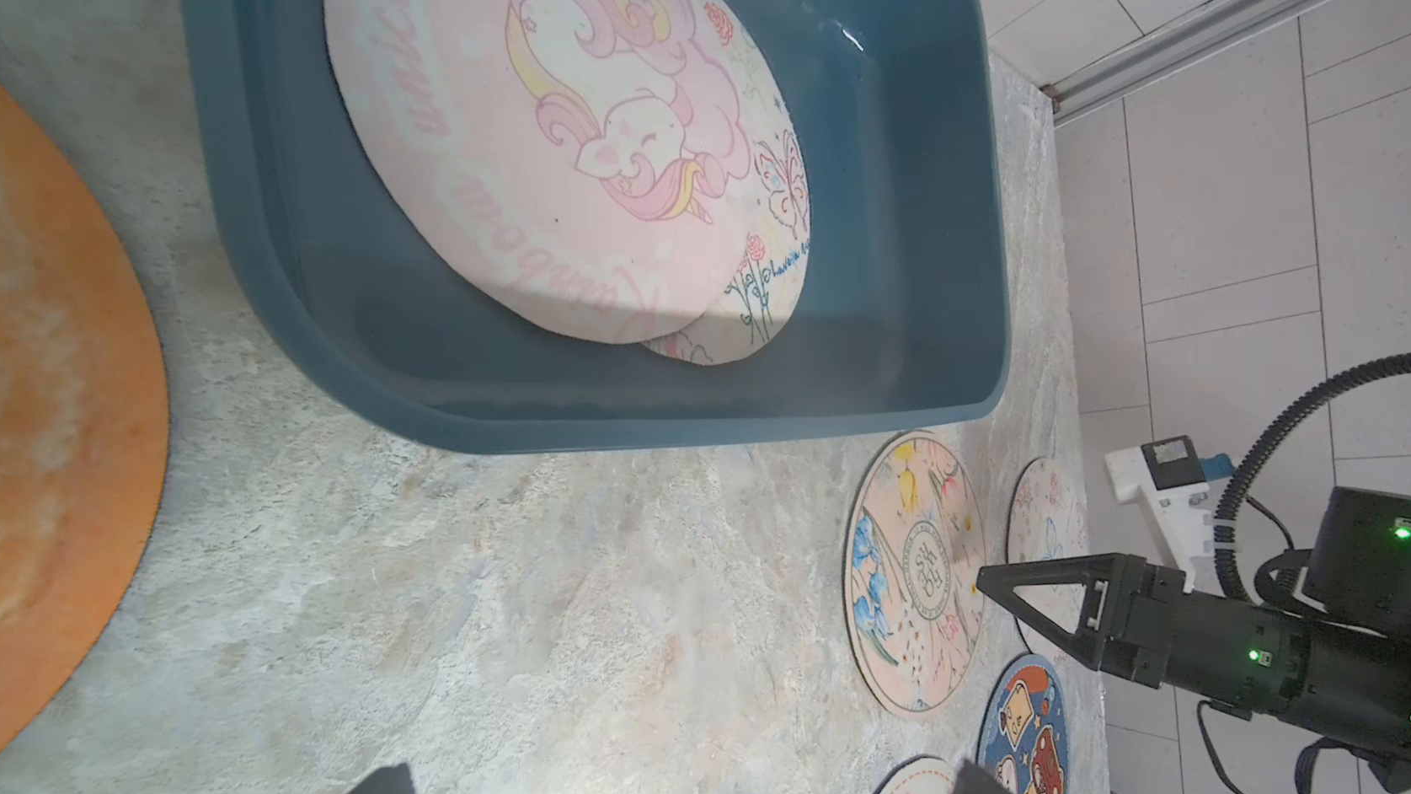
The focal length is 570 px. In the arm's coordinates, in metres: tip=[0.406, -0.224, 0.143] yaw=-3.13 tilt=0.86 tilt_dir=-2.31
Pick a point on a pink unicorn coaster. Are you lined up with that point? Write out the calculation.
Pink unicorn coaster: pixel (563, 99)
Where the gripper would land if lowered vertically: (459, 647)
Error right in the picture ≈ 0.023 m
Error up in the picture ≈ 0.187 m
Picture right, in the arm's axes = (cos(yaw), sin(yaw)) = (cos(-3.13), sin(-3.13)) = (-1.000, -0.012)
Picture up, in the arm's axes = (-sin(yaw), cos(yaw)) = (0.012, -1.000)
Move = error right * picture right + error up * picture up = 0.023 * (-1.000, -0.012) + 0.187 * (0.012, -1.000) = (-0.021, -0.187) m
Target = tip + move = (0.406, -0.224) + (-0.021, -0.187) = (0.385, -0.411) m
Distance to move = sqrt((-0.021)^2 + (-0.187)^2) = 0.188 m
Lined up (within 0.02 m)? 0.188 >= 0.02, so no
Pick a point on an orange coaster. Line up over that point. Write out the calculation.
Orange coaster: pixel (29, 348)
Where the gripper would land if lowered vertically: (459, 647)
Error right in the picture ≈ -0.104 m
Error up in the picture ≈ 0.078 m
Picture right, in the arm's axes = (cos(yaw), sin(yaw)) = (cos(-3.13), sin(-3.13)) = (-1.000, -0.012)
Picture up, in the arm's axes = (-sin(yaw), cos(yaw)) = (0.012, -1.000)
Move = error right * picture right + error up * picture up = -0.104 * (-1.000, -0.012) + 0.078 * (0.012, -1.000) = (0.105, -0.077) m
Target = tip + move = (0.406, -0.224) + (0.105, -0.077) = (0.511, -0.301) m
Distance to move = sqrt(0.105^2 + (-0.077)^2) = 0.130 m
Already lined up (within 0.02 m)? 0.130 >= 0.02, so no
